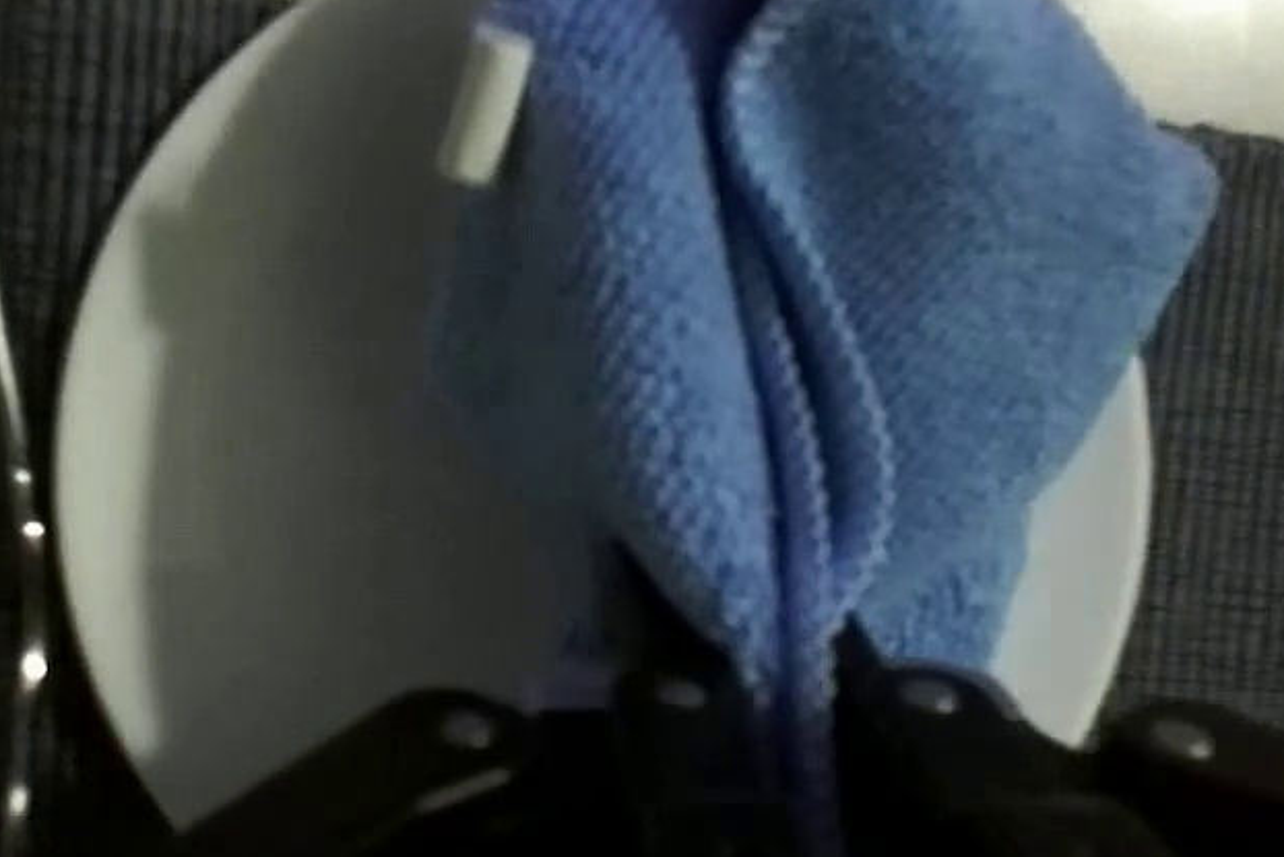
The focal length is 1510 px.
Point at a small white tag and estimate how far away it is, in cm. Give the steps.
Location: (498, 56)
Edge pixels: (463, 185), (506, 32)
Span in pixels = sqrt((506 - 463)^2 + (185 - 32)^2) = 159 px
Real span ≈ 1.4 cm
Depth = focal length * real span / span in pixels = 1510 * 1.4 / 159 = 13.3 cm
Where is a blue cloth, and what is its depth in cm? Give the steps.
Location: (828, 236)
Edge pixels: (525, 487), (1058, 2)
Span in pixels = sqrt((1058 - 525)^2 + (487 - 2)^2) = 721 px
Real span ≈ 7.0 cm
Depth = focal length * real span / span in pixels = 1510 * 7.0 / 721 = 14.7 cm
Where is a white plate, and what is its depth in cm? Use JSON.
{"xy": [314, 573], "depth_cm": 18.5}
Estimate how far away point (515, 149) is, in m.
0.14
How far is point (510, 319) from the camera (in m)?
0.14
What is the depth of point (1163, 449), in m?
0.21
